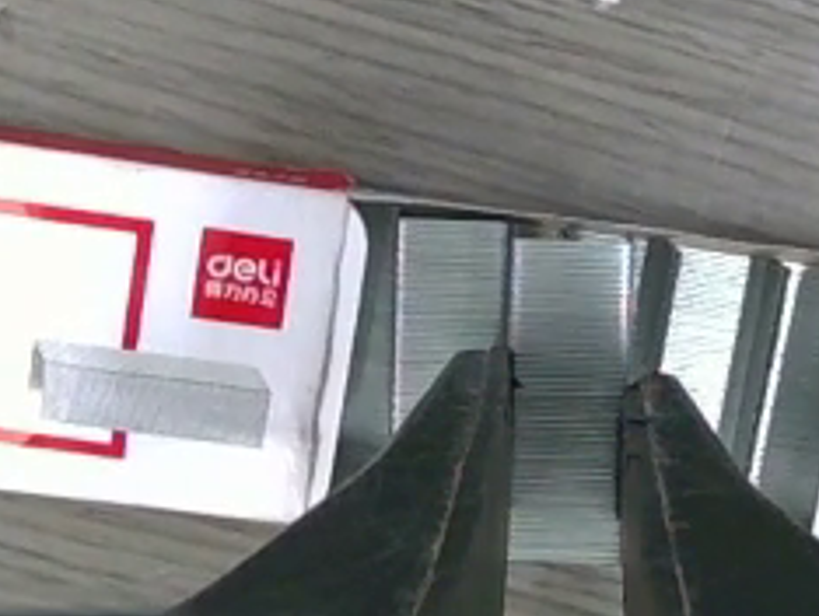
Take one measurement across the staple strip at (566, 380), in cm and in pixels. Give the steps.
Actual span ≈ 3.7 cm
Opposite edges: (560, 565), (572, 239)
Apparent span = √((572 - 560)² + (565 - 239)²) = 326 px
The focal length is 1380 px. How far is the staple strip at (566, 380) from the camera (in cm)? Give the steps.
Depth = focal length × actual span / apparent span = 1380 × 3.7 / 326 = 15.7 cm
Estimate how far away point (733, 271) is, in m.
0.153
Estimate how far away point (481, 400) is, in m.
0.132
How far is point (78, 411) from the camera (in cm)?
14.8
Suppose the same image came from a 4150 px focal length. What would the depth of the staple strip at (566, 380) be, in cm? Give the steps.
Depth = focal length × actual span / apparent span = 4150 × 3.7 / 326 = 47.1 cm
